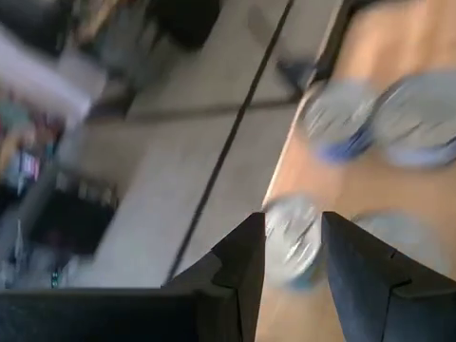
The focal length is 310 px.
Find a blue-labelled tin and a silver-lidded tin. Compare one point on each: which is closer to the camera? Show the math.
Blue-labelled tin: pixel (337, 103), depth ≈ 31.9 cm
Silver-lidded tin: pixel (426, 105), depth ≈ 25.9 cm
Comparison: 25.9 < 31.9
Closer to the camera: silver-lidded tin
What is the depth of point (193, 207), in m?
2.015
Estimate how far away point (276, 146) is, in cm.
183.2
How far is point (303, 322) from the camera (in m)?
0.268
